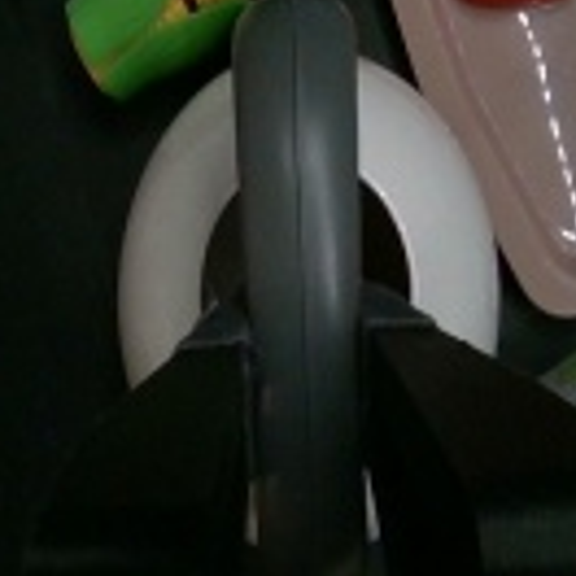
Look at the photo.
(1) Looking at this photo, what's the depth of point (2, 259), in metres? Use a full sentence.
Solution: The distance between the lens and point (2, 259) is 0.27 m.
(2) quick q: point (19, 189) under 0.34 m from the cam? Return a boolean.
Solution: True
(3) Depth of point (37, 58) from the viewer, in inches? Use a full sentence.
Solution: Point (37, 58) is at a depth of 10 in.
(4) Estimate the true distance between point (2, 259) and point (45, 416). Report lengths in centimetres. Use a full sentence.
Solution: The distance from point (2, 259) to point (45, 416) is 5 cm.
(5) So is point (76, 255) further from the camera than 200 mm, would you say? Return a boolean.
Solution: True
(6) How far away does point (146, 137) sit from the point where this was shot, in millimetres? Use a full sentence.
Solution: Point (146, 137) lies at roughly 266 mm from the camera.
